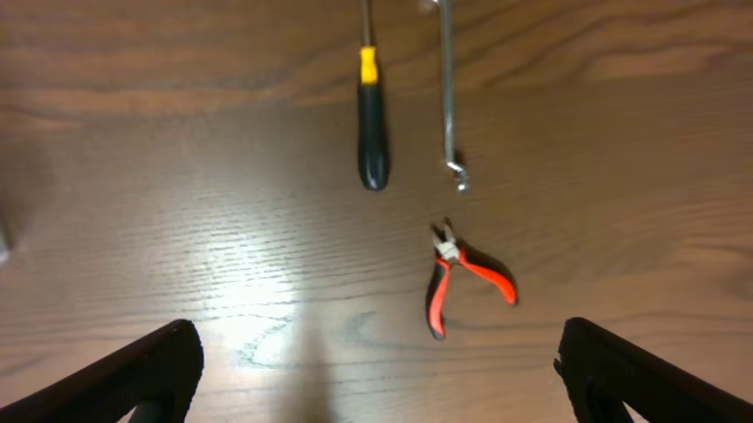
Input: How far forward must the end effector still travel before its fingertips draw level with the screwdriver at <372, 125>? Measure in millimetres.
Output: 193 mm
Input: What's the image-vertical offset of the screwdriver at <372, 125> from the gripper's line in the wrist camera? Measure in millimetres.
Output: 15 mm up
